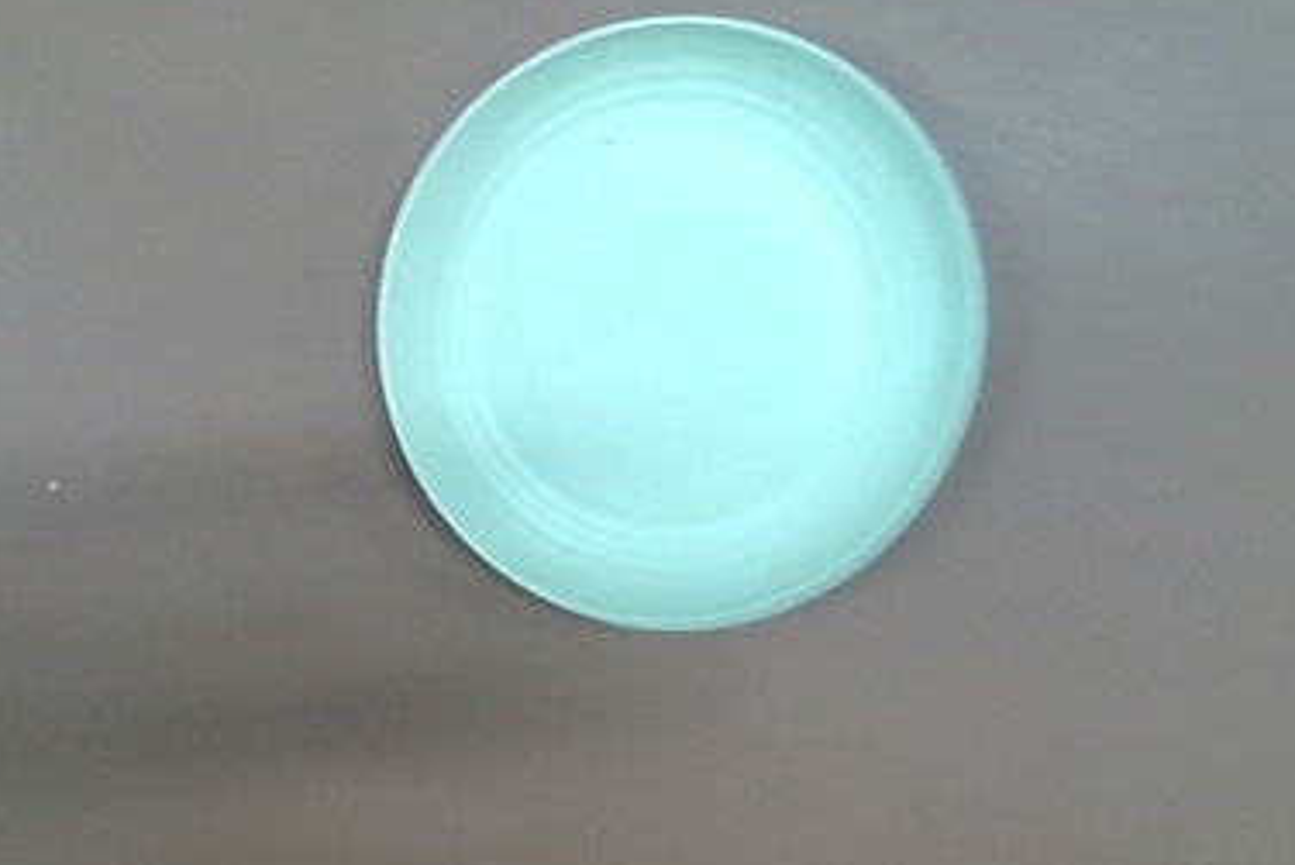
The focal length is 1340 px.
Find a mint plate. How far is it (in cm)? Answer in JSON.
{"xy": [683, 322], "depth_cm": 52.0}
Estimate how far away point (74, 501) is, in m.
0.563
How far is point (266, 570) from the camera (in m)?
0.561
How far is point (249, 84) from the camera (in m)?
0.518
